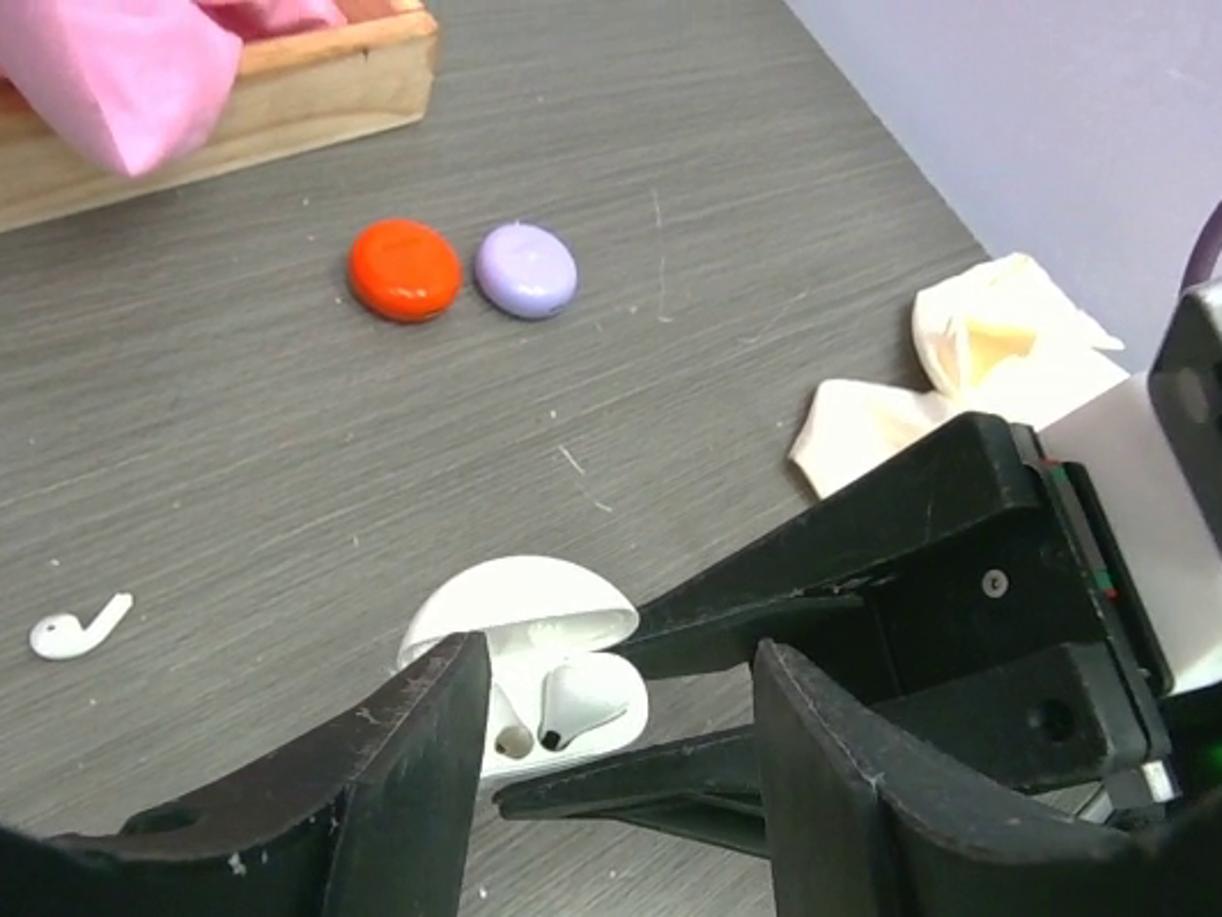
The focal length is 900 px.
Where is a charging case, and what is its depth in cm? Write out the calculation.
Location: (545, 610)
Edges: (500, 558), (547, 769)
Size in the image = sqrt((547 - 500)^2 + (769 - 558)^2) = 216 px
Actual size ≈ 4.1 cm
Depth = focal length * actual size / size in the image = 900 * 4.1 / 216 = 17.1 cm
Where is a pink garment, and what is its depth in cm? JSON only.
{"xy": [132, 79], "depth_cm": 31.6}
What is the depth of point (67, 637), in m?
0.296
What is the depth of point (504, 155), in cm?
48.0
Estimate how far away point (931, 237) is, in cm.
59.9
